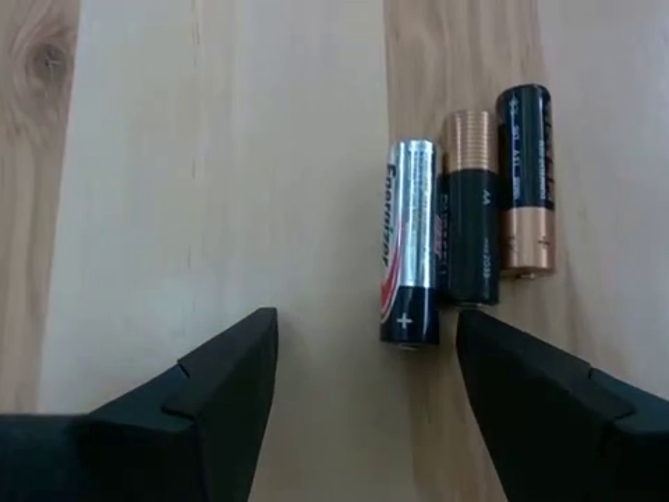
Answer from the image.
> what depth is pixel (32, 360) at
Roughly 104 millimeters from the viewpoint.
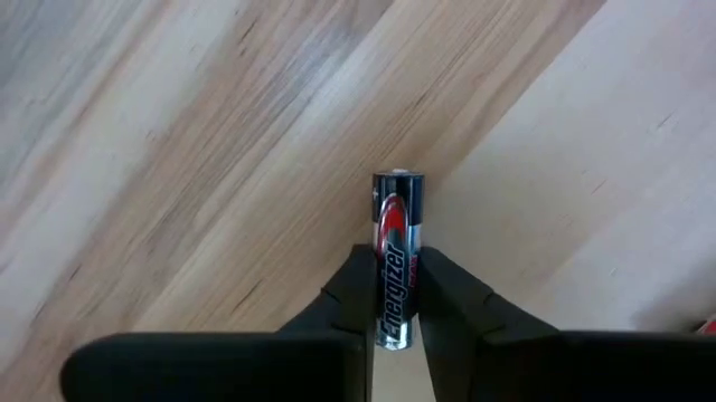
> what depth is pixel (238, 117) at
Roughly 92 millimeters from the viewpoint.
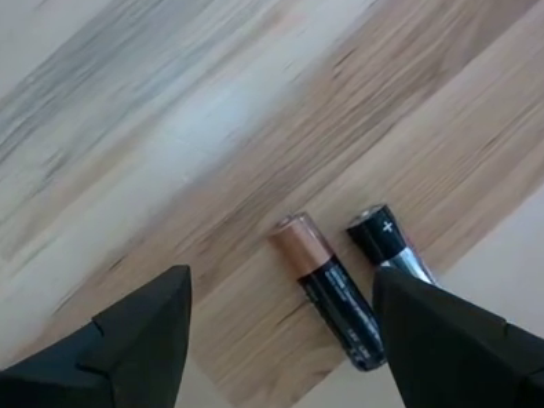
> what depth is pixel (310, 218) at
Roughly 135 millimeters from the viewpoint.
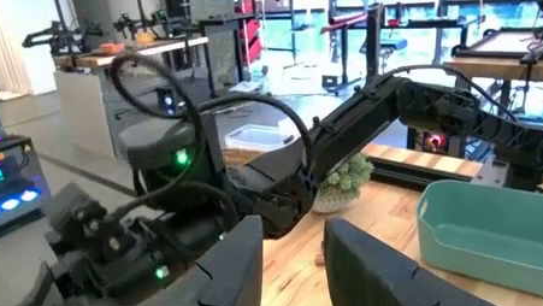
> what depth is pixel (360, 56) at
Roughly 5036 millimeters from the viewpoint.
